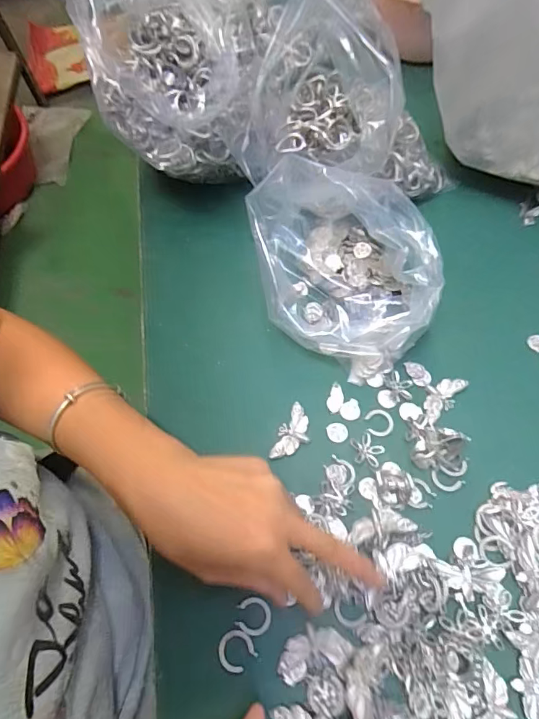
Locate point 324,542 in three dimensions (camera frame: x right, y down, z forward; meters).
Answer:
(0.033, 0.107, 0.273)

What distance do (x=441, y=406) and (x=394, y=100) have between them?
0.794ft

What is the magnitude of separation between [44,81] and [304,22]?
65.08 inches

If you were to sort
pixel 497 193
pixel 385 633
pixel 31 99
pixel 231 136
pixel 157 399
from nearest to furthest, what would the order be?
pixel 385 633, pixel 157 399, pixel 231 136, pixel 497 193, pixel 31 99

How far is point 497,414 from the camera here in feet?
1.18

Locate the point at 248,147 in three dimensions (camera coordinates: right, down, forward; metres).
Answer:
(-0.019, -0.186, 0.407)

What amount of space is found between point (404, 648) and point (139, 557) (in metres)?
0.23

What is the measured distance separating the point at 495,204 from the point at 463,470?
0.27 m

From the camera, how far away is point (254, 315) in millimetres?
403

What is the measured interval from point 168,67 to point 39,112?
1418 mm

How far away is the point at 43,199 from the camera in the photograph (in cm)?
142.0

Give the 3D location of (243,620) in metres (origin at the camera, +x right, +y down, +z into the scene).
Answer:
(-0.017, 0.167, 0.298)

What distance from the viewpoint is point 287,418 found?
0.36 metres

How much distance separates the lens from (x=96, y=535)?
1.246 ft

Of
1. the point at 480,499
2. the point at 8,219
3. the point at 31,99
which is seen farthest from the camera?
the point at 31,99

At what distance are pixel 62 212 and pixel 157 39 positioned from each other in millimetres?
1183

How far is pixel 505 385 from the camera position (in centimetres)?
37.2

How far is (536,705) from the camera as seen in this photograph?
27.1cm

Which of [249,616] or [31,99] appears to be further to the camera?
[31,99]

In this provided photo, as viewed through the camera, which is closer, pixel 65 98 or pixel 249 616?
pixel 249 616

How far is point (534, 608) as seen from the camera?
0.958 feet

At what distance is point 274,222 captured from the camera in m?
0.37

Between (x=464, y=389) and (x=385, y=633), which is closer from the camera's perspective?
(x=385, y=633)
